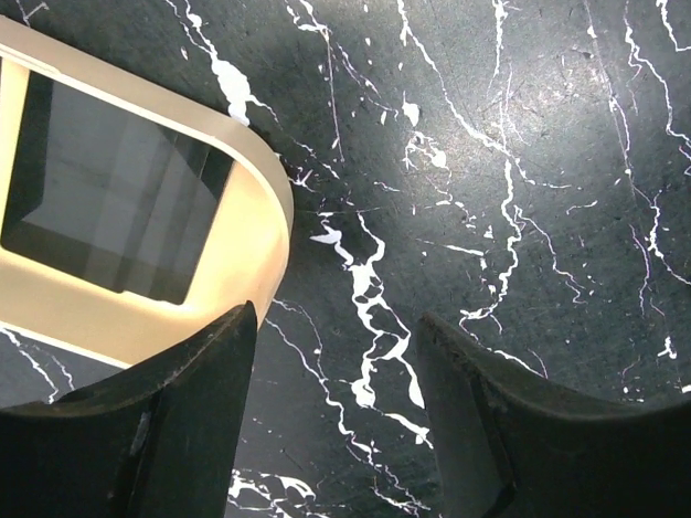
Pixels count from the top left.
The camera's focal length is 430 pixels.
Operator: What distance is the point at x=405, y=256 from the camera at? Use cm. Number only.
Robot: 19.8
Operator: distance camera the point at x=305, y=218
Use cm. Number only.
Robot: 18.8
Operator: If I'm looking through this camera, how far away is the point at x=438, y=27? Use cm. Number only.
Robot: 15.6
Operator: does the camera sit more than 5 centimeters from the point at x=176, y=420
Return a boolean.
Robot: true
